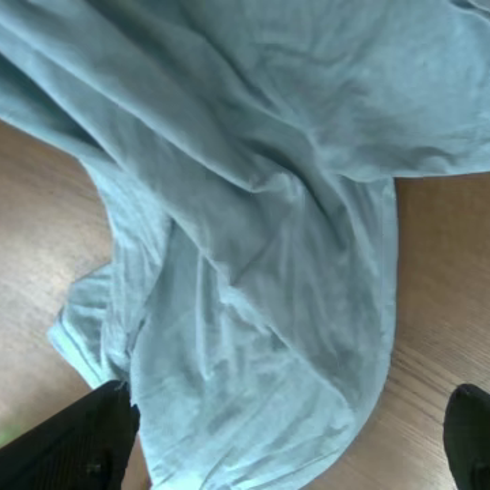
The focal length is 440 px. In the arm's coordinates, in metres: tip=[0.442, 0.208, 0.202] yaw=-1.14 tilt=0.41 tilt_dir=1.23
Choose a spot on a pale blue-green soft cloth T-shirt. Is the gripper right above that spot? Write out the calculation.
Pale blue-green soft cloth T-shirt: at (242, 113)
Going straight down, the gripper lands at: (384, 254)
Error right in the image: about -0.098 m
Error up in the image: about 0.093 m
Image right, in the arm's axes = (cos(yaw), sin(yaw)) = (cos(-1.14), sin(-1.14)) = (0.418, -0.909)
Image up, in the arm's axes = (-sin(yaw), cos(yaw)) = (0.909, 0.418)
Move = error right * image right + error up * image up = -0.098 * (0.418, -0.909) + 0.093 * (0.909, 0.418) = (0.044, 0.128) m
Target = tip + move = (0.442, 0.208) + (0.044, 0.128) = (0.486, 0.336) m
Length of the move = sqrt(0.044^2 + 0.128^2) = 0.135 m
Lined up (within 0.02 m)? 0.135 >= 0.02, so no
